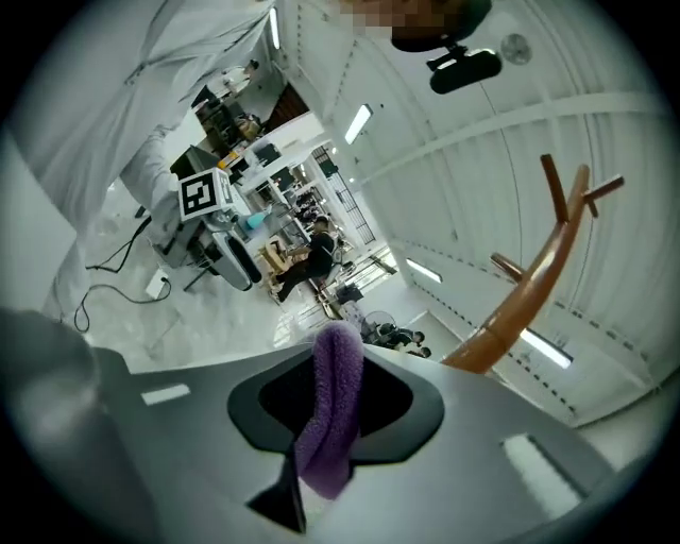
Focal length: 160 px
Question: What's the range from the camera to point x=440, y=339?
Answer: 343.8 centimetres.

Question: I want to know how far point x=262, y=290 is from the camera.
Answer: Maybe 225.1 centimetres.

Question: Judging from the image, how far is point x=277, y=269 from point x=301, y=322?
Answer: Roughly 122.7 centimetres.

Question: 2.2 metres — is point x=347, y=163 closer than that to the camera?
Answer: no

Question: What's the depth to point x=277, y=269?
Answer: The camera is 197.6 centimetres from point x=277, y=269.

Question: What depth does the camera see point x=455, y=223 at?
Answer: About 204.4 centimetres.

